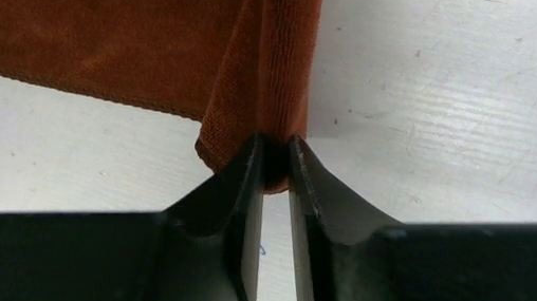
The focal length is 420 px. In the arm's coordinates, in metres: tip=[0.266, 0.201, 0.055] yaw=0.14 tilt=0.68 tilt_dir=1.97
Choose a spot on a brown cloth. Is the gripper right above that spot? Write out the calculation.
Brown cloth: pixel (189, 22)
Going straight down, the gripper lands at: (275, 145)
Offset right in the image: about -0.048 m
Offset up in the image: about 0.041 m
Image right, in the arm's axes = (cos(yaw), sin(yaw)) = (cos(0.14), sin(0.14)) = (0.990, 0.140)
Image up, in the arm's axes = (-sin(yaw), cos(yaw)) = (-0.140, 0.990)
Move = offset right * image right + offset up * image up = -0.048 * (0.990, 0.140) + 0.041 * (-0.140, 0.990) = (-0.053, 0.034) m
Goal = tip + move = (0.266, 0.201) + (-0.053, 0.034) = (0.213, 0.235) m
Distance to move = sqrt((-0.053)^2 + 0.034^2) = 0.063 m
Lined up (within 0.02 m)? 0.063 >= 0.02, so no
